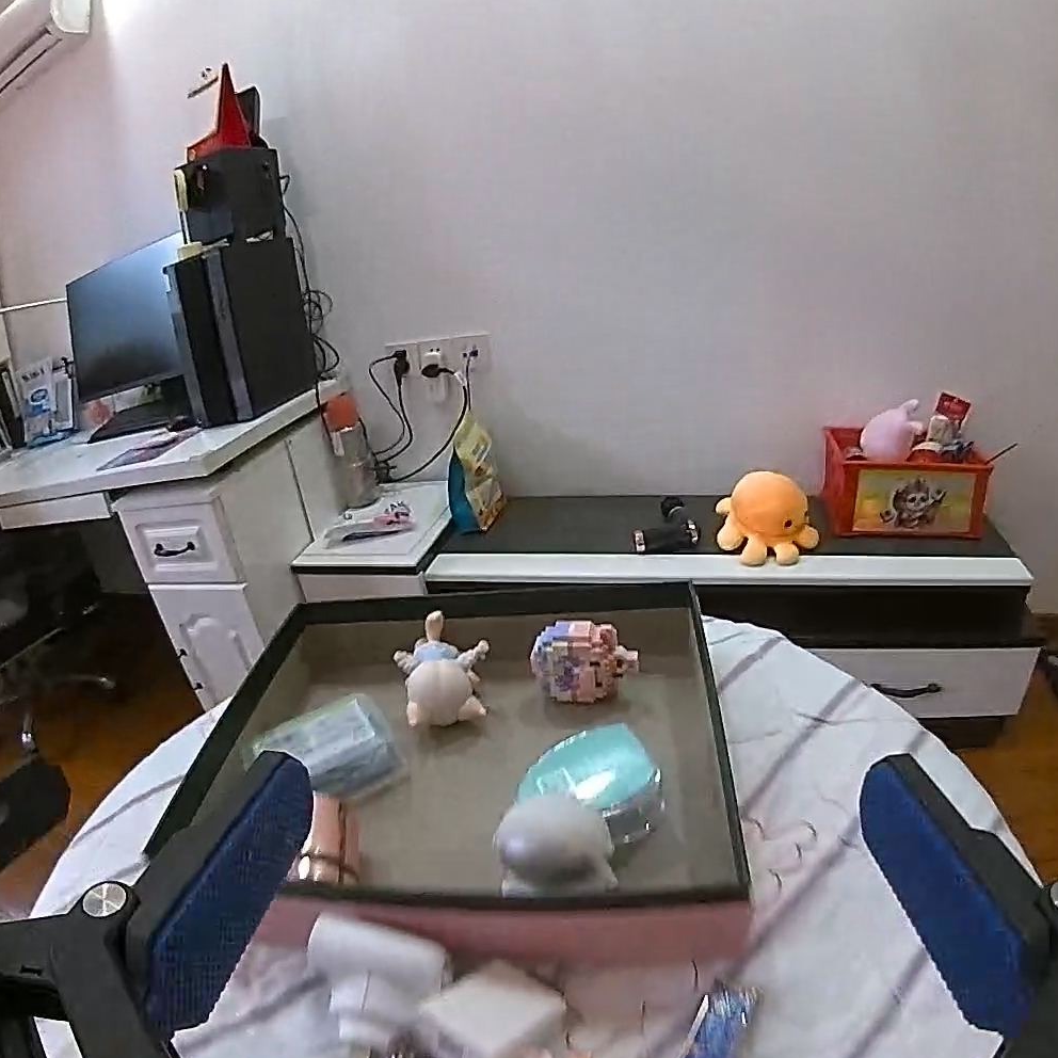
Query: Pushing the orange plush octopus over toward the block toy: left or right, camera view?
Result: left
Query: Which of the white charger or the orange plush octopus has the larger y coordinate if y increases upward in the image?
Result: the orange plush octopus
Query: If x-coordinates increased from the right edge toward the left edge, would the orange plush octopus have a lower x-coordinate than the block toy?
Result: yes
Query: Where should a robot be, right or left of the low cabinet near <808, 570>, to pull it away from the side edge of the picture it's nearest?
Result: left
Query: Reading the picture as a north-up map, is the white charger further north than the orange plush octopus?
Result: no
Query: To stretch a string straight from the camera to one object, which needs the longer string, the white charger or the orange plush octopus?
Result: the orange plush octopus
